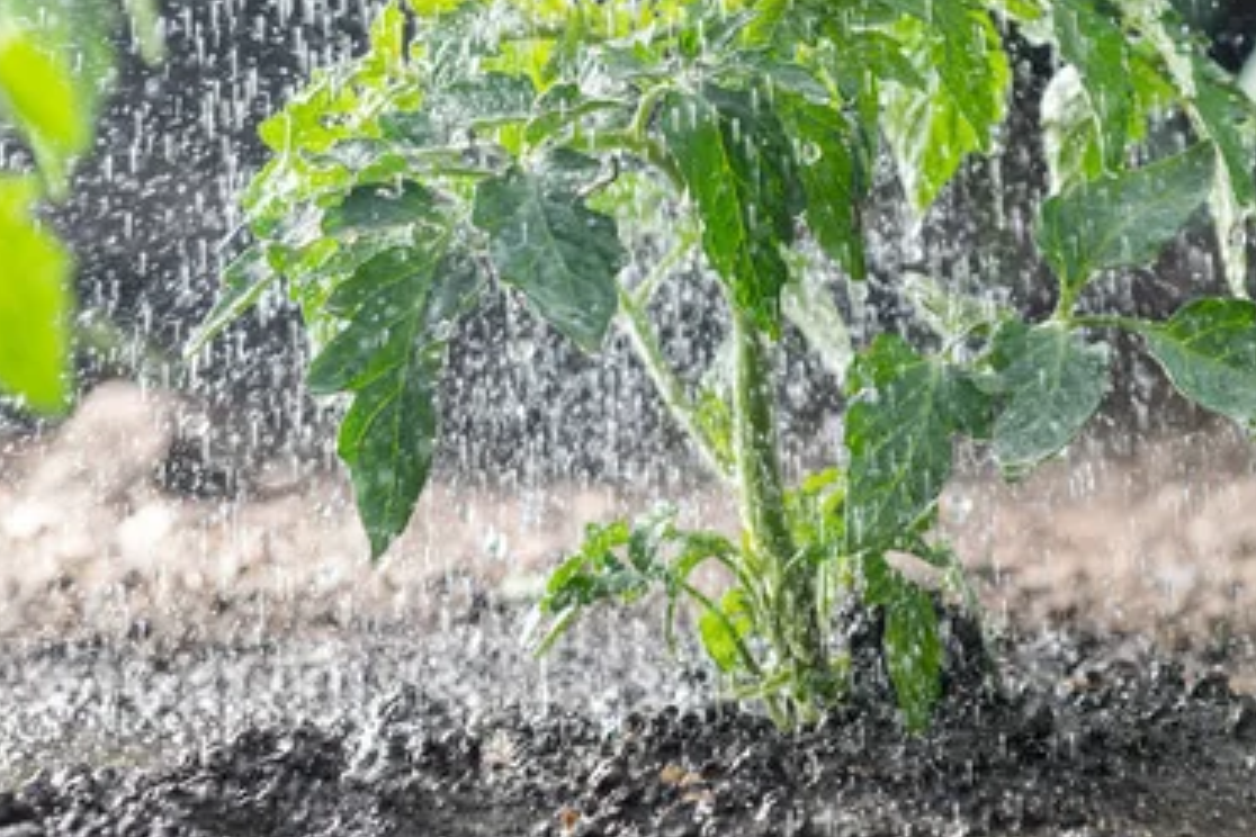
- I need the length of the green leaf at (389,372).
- about 7.8 cm
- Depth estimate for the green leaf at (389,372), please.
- about 70.7 cm
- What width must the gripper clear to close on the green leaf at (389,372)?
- about 3.4 cm
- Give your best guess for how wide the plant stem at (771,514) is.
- about 1.3 cm
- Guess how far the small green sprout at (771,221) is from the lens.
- about 71.5 cm
